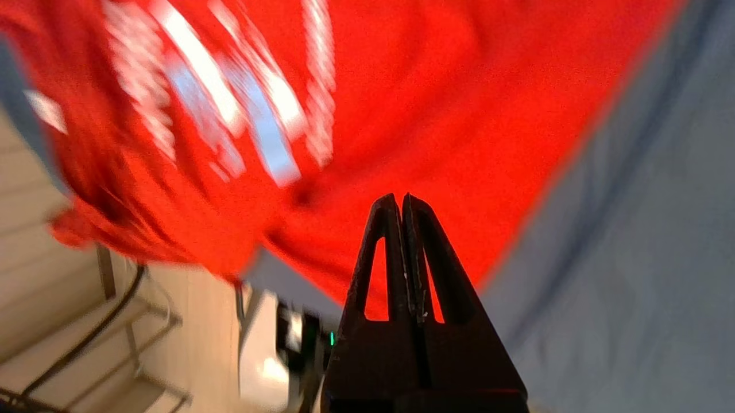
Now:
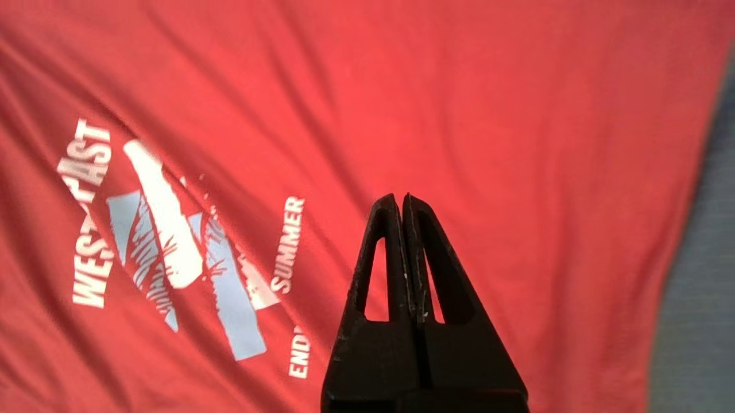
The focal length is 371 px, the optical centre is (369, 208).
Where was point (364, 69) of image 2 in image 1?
out of view
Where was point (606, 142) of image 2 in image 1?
out of view
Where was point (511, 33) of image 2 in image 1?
out of view
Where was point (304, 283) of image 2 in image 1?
[347, 128]
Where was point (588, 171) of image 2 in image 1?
out of view
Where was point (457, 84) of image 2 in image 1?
out of view
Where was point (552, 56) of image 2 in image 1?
out of view
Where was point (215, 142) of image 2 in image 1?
[249, 17]
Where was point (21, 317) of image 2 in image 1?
[157, 193]
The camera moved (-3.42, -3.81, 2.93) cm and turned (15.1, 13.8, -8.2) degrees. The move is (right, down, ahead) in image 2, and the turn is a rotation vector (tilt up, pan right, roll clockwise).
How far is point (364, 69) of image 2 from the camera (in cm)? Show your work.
In image 1: out of view, so can't triangulate
Estimated depth ≈ 20.7 cm
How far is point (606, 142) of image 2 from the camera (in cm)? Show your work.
In image 1: out of view, so can't triangulate
Estimated depth ≈ 19.3 cm
